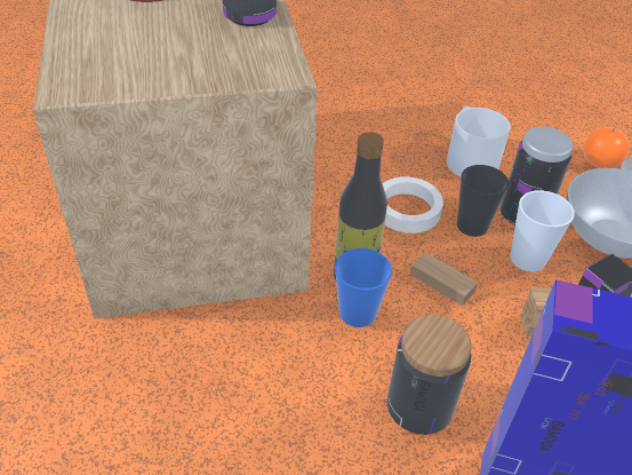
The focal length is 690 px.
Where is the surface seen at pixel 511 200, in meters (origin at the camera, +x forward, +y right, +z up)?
(1.025, 0.290, 0.054)

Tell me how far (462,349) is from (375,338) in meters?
0.18

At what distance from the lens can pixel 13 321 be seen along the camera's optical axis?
0.88 m

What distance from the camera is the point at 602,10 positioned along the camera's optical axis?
62.14 inches

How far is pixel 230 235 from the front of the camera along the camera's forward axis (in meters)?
0.84

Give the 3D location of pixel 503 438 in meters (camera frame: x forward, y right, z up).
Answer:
(0.652, 0.177, -0.190)

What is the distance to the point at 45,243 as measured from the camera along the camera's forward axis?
98.4 centimetres

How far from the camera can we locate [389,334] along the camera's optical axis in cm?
89.1

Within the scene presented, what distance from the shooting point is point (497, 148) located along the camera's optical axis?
3.555 ft

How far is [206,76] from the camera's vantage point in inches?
28.57

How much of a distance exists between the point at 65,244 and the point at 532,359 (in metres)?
0.67

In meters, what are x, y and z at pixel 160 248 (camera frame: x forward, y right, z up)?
(0.830, -0.186, -0.014)

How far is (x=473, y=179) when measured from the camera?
1016mm

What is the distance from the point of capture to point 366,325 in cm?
89.8

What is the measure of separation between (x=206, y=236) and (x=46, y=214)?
333mm
